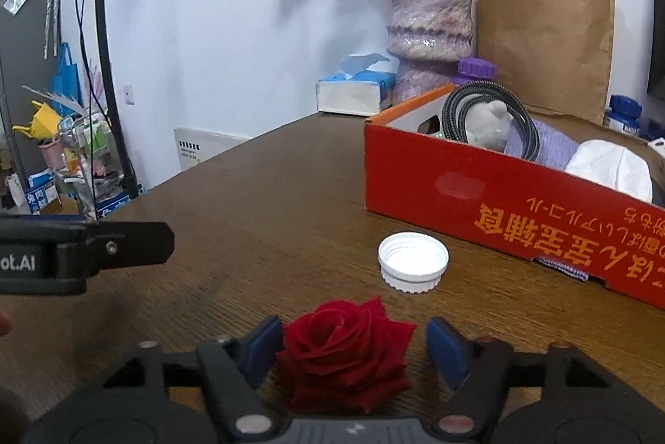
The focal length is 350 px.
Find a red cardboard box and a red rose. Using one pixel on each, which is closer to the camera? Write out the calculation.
Red cardboard box: at (527, 210), depth ≈ 19.2 cm
Red rose: at (344, 355), depth ≈ 11.8 cm
Compare the depths: 11.8 < 19.2
Closer: red rose
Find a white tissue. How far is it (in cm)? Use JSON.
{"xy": [602, 162], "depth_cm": 21.6}
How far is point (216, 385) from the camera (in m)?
0.067
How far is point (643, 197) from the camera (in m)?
0.173
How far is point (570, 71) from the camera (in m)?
0.358
